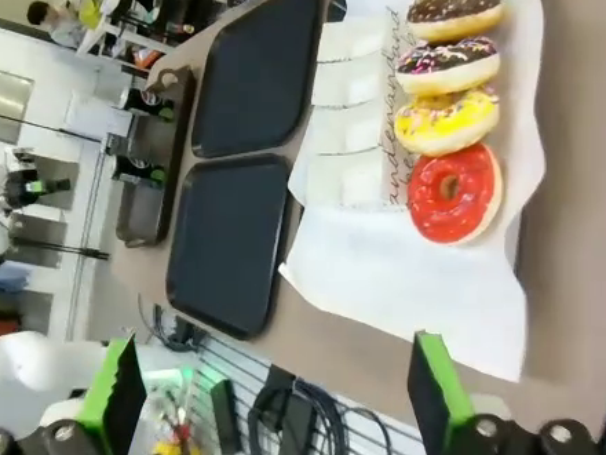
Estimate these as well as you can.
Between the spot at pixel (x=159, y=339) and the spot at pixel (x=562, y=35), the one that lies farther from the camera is the spot at pixel (x=159, y=339).
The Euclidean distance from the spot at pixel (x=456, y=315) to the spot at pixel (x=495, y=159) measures 0.13m.
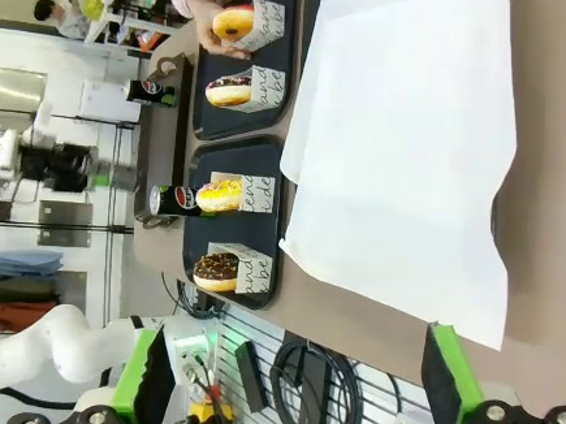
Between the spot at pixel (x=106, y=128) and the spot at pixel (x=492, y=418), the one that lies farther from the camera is the spot at pixel (x=106, y=128).
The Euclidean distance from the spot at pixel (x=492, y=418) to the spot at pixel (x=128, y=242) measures 3.77m.
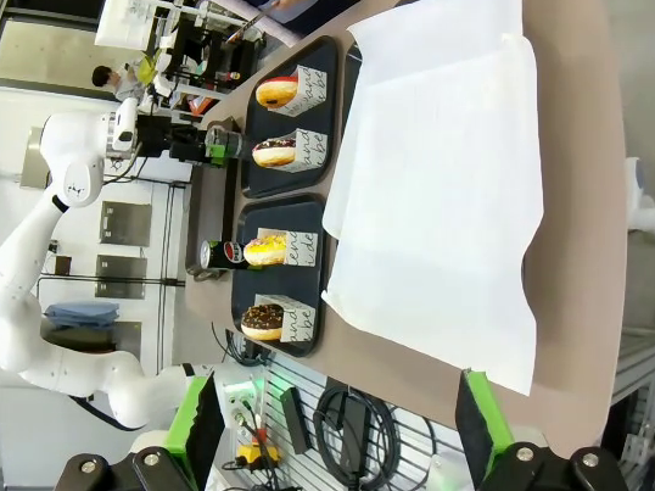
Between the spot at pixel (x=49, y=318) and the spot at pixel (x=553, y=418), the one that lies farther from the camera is the spot at pixel (x=49, y=318).
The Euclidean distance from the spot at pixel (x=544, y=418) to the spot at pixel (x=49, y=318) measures 3.56m.
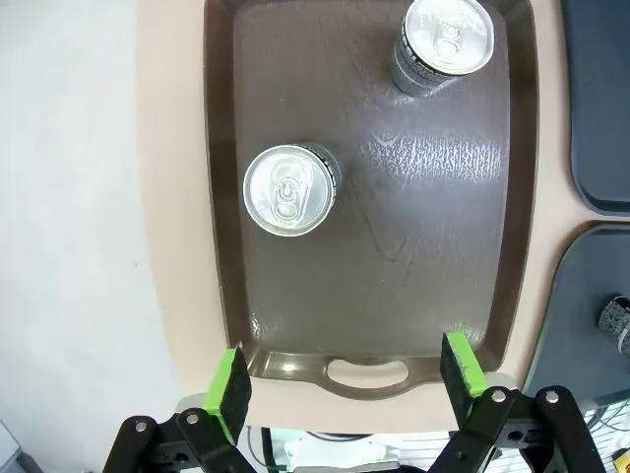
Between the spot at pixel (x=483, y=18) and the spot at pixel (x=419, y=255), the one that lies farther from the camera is the spot at pixel (x=419, y=255).
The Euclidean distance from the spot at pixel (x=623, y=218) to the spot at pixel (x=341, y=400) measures 0.39m.
